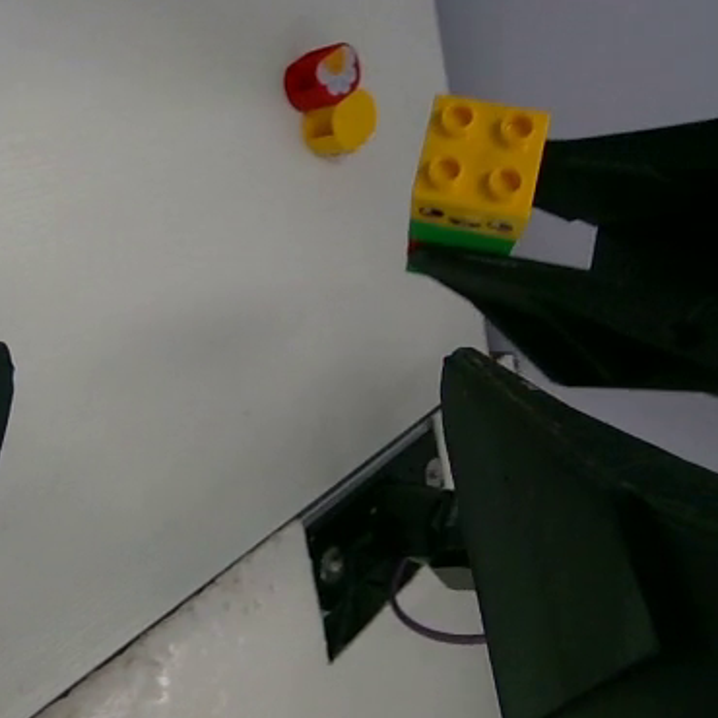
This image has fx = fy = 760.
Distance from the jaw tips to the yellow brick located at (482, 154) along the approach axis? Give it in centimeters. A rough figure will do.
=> ~7 centimeters.
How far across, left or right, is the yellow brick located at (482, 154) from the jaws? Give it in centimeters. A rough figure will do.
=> 7 centimeters right.
